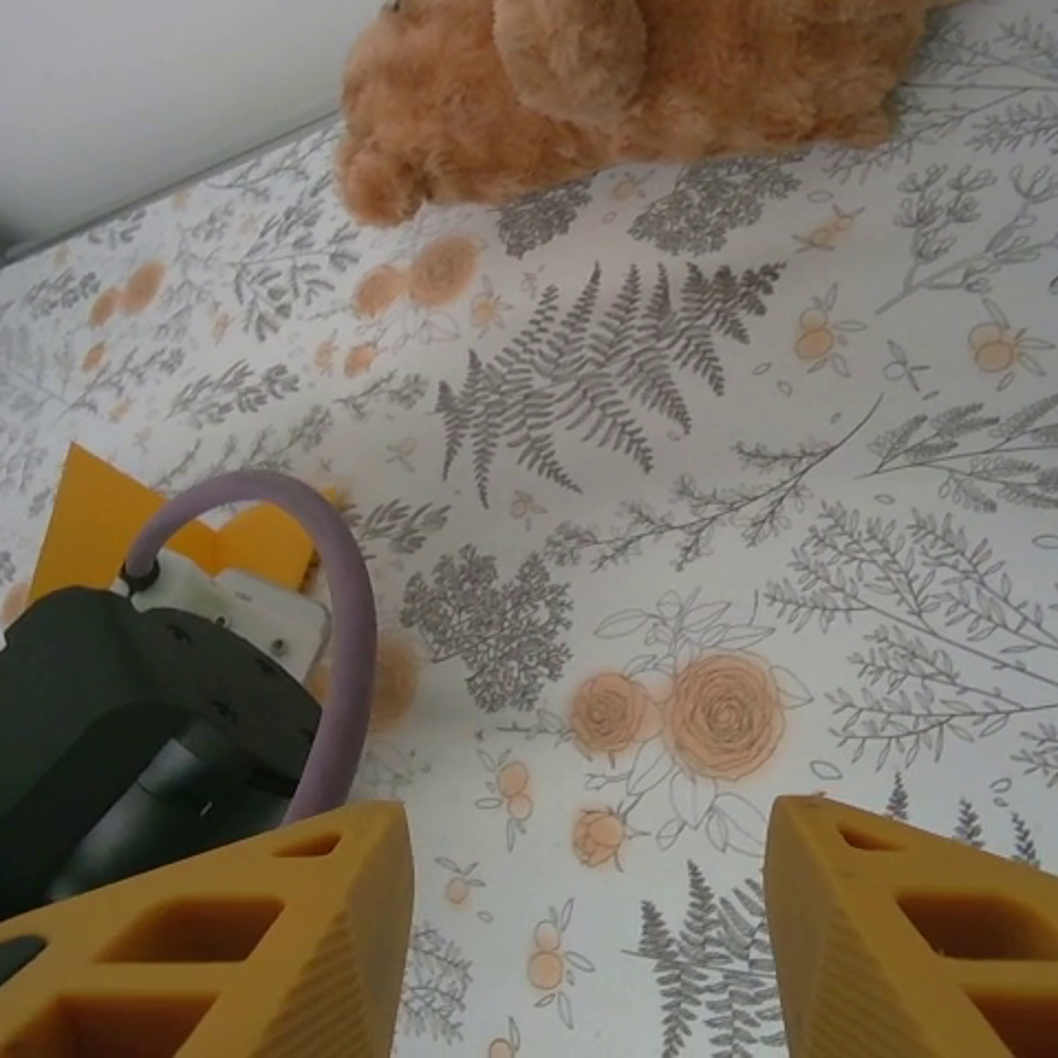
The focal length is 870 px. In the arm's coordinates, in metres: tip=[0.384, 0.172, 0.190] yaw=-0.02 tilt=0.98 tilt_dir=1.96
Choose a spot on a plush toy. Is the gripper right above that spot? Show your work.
Plush toy: pixel (627, 78)
Spot straight below the gripper: (919, 875)
Error right in the image ≈ -0.031 m
Error up in the image ≈ 0.220 m
Image right, in the arm's axes = (cos(yaw), sin(yaw)) = (cos(-0.02), sin(-0.02)) = (1.000, -0.020)
Image up, in the arm's axes = (-sin(yaw), cos(yaw)) = (0.020, 1.000)
Move = error right * image right + error up * image up = -0.031 * (1.000, -0.020) + 0.220 * (0.020, 1.000) = (-0.027, 0.221) m
New position = tip + move = (0.384, 0.172) + (-0.027, 0.221) = (0.357, 0.393) m
Distance to move = sqrt((-0.027)^2 + 0.221^2) = 0.223 m
Lined up (within 0.02 m)? 0.223 >= 0.02, so no
